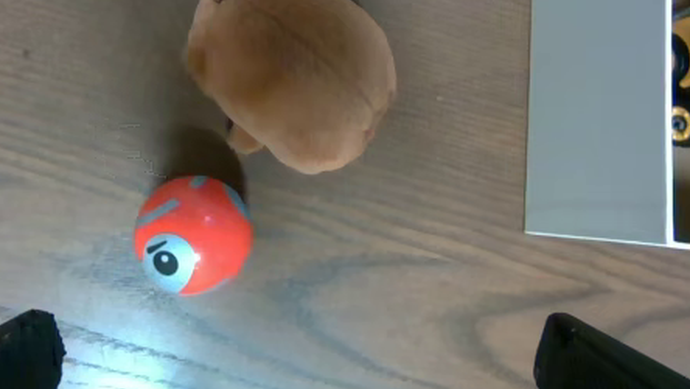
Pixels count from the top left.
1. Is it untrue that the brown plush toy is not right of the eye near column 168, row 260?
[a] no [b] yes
b
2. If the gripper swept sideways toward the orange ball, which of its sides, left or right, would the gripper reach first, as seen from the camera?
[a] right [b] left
a
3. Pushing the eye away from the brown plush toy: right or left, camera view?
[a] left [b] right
a
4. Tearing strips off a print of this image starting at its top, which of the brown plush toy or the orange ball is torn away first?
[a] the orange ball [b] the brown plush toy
b
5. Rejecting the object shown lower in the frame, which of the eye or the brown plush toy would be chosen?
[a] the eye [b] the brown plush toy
b
